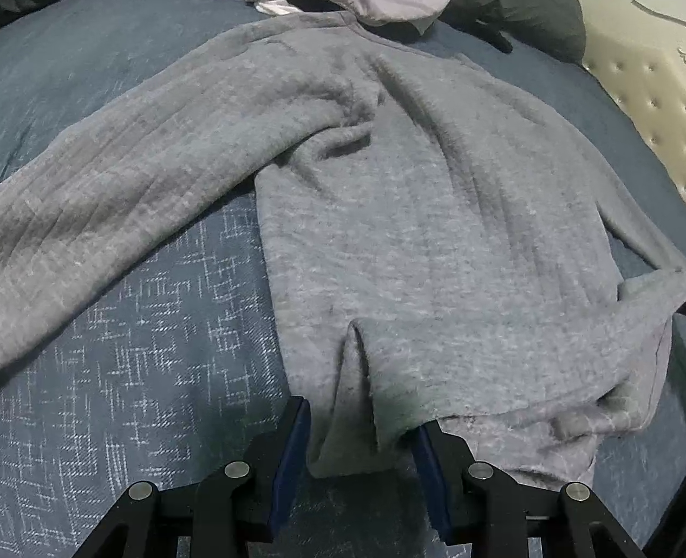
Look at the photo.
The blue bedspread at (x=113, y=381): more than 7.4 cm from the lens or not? Yes
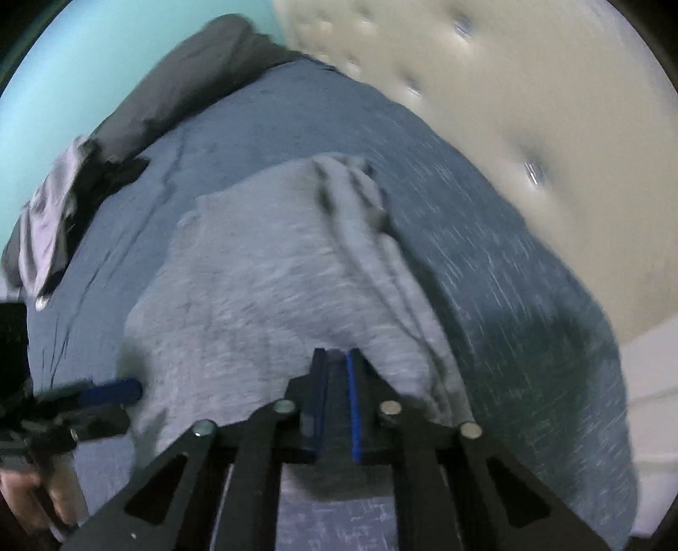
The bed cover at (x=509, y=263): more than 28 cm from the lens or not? No
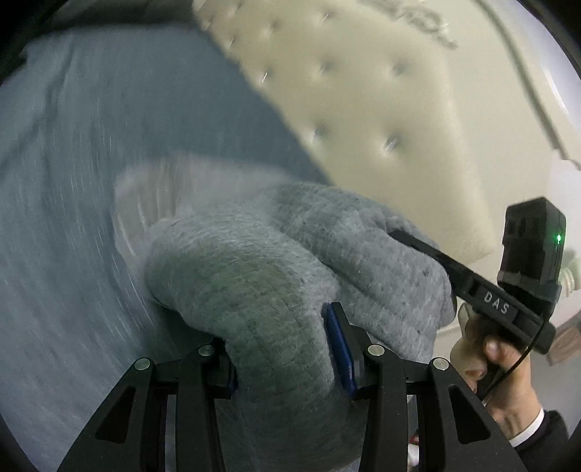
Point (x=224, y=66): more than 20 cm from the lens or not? Yes
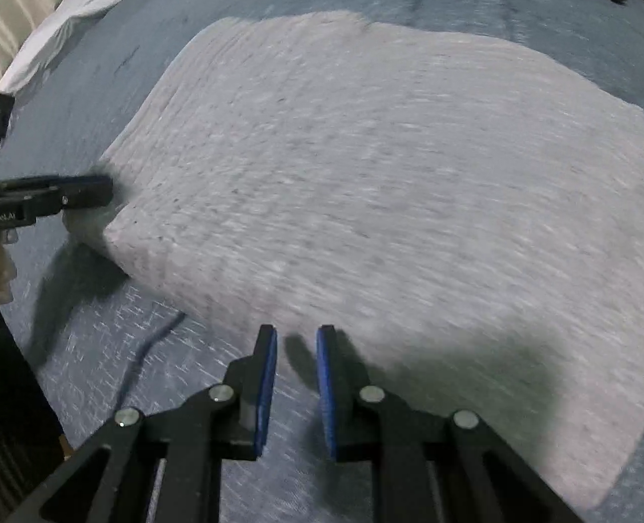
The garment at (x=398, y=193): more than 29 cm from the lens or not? No
